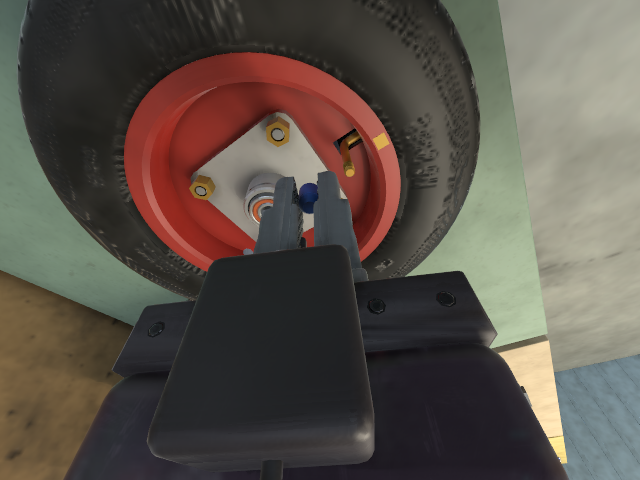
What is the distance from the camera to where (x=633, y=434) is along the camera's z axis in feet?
8.361

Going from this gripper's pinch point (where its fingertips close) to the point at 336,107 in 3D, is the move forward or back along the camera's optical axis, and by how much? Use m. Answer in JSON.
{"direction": "forward", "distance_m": 0.024}

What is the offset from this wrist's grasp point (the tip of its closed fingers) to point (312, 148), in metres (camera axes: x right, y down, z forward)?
(0.000, -0.050, 0.066)

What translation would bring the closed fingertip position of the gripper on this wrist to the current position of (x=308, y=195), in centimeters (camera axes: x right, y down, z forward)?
(0.0, 0.2, -1.1)

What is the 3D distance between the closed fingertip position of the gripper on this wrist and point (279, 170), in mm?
90

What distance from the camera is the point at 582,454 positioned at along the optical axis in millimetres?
2641

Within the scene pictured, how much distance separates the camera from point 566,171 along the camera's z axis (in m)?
1.284

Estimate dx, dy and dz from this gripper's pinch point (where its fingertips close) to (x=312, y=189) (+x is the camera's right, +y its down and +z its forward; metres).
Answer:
(0.002, -0.002, -0.007)

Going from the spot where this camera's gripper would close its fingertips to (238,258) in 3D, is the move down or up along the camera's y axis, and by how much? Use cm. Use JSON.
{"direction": "down", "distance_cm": 3.1}

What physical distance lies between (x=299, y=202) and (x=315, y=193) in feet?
0.034

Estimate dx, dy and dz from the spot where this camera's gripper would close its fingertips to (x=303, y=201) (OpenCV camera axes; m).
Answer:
(-0.003, 0.006, -0.011)

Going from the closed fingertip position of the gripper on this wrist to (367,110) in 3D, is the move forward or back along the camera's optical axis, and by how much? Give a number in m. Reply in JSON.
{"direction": "forward", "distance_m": 0.023}

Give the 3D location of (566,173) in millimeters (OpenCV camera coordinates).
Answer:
(1212, -327, 1292)

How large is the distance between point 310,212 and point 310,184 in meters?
0.017

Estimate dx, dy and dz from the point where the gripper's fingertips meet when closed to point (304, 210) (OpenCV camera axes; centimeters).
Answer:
(-0.3, 1.0, -0.8)

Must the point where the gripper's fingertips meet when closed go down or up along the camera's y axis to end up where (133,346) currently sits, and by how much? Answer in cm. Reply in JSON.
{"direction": "down", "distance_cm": 5.5}

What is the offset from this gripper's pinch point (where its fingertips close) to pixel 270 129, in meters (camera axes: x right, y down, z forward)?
(-0.031, -0.056, 0.042)

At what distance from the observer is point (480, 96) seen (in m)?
0.258

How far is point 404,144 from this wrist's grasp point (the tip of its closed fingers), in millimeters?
90
